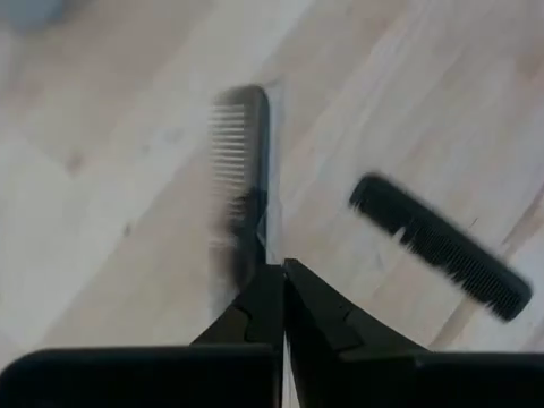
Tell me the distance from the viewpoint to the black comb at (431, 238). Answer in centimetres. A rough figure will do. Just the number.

23

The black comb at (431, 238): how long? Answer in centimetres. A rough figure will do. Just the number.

13

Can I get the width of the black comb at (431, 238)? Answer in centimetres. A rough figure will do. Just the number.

3

